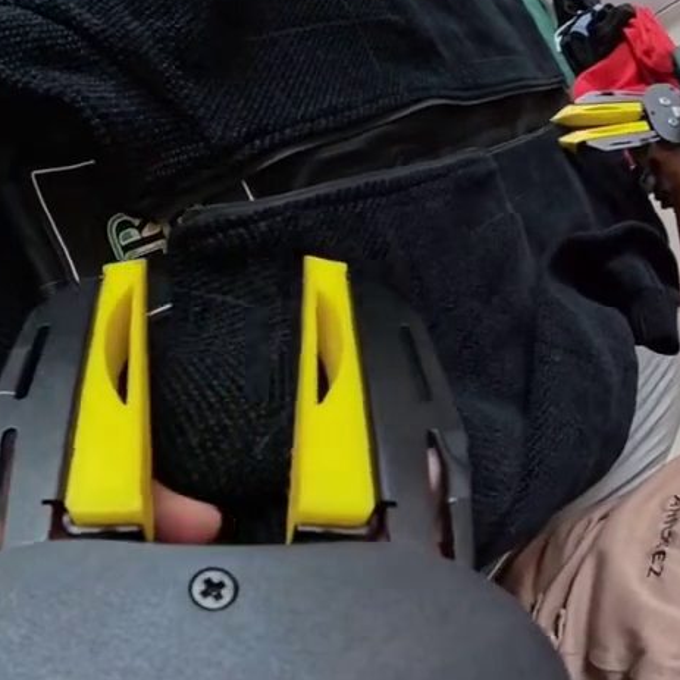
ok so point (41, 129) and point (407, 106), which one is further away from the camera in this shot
point (407, 106)
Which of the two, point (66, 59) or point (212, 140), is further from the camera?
point (212, 140)
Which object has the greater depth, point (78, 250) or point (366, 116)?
point (366, 116)
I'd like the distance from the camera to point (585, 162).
57.5 centimetres
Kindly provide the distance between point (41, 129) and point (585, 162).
71.3 centimetres
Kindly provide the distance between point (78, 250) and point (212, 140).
10.0 centimetres
